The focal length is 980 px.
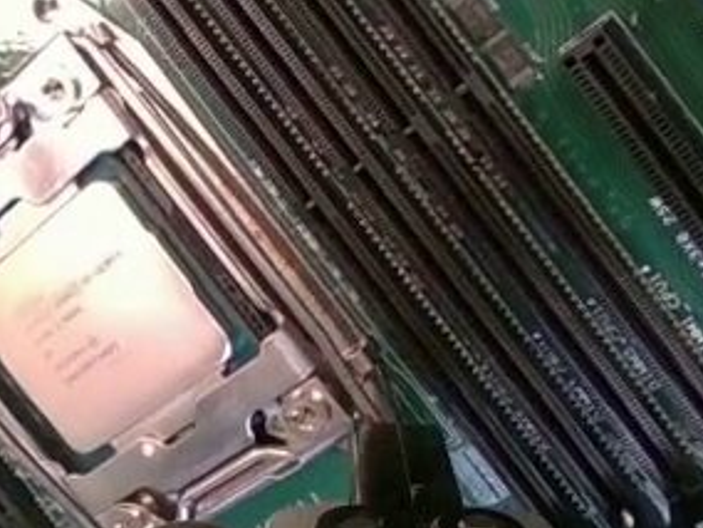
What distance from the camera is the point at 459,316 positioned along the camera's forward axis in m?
0.156

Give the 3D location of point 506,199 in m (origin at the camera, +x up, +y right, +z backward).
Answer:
(0.010, 0.023, -0.148)

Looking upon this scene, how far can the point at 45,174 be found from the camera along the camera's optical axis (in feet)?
0.540

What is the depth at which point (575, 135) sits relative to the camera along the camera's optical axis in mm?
146

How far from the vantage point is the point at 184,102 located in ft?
0.519

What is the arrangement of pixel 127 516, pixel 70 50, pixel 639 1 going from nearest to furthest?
pixel 639 1
pixel 70 50
pixel 127 516

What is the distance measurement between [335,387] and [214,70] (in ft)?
0.185

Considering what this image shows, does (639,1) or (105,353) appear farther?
(105,353)

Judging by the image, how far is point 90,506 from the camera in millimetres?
187

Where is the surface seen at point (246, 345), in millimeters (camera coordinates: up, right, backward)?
(-14, -18, -166)

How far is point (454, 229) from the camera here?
15.1cm

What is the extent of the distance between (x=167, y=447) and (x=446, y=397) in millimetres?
52

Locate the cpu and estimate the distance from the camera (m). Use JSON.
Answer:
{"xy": [100, 325], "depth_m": 0.170}

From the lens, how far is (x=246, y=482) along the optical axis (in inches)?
6.92

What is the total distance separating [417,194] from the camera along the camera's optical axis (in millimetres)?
152

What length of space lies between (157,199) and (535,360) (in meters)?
0.067

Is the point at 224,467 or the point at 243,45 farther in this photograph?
the point at 224,467

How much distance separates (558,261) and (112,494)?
0.094 m
